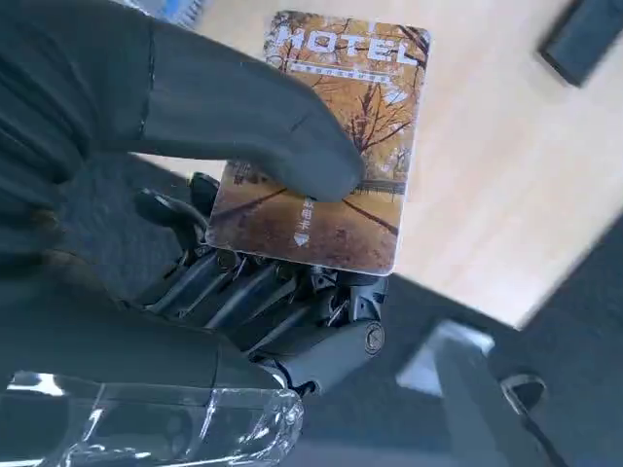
Operator: From where this photo was taken, how far away is the surface at (x=496, y=145)?
Robot: around 34.8 centimetres
Operator: In this picture, how far from the camera is the surface at (x=309, y=246)?
Robot: around 11.9 centimetres
Operator: Could you estimate how far the surface at (x=458, y=228) is from the camera?
Robot: around 38.5 centimetres
Operator: How much distance separates the camera from the surface at (x=374, y=120)?
Robot: around 11.9 centimetres
Operator: The surface at (x=330, y=77) and the surface at (x=442, y=269): which one is nearer to the camera?
Robot: the surface at (x=330, y=77)
Operator: How far would I have to move to get from the surface at (x=496, y=145) to the surface at (x=458, y=228) in a straight line?
Robot: around 8.2 centimetres
Operator: The surface at (x=330, y=77) to the surface at (x=309, y=246), how far?
Robot: around 4.9 centimetres
